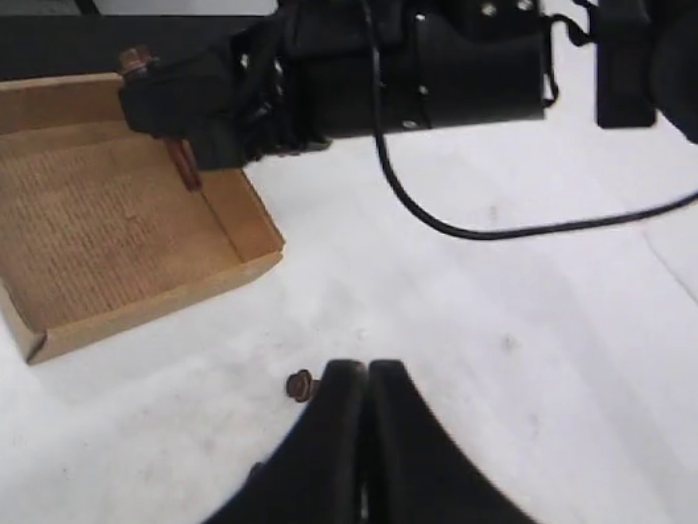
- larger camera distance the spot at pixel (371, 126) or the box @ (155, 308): the box @ (155, 308)
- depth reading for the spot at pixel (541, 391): 0.55 metres
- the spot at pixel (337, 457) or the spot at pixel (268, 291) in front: the spot at pixel (337, 457)
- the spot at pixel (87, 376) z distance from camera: 0.35 metres
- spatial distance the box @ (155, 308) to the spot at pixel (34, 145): 0.14 metres
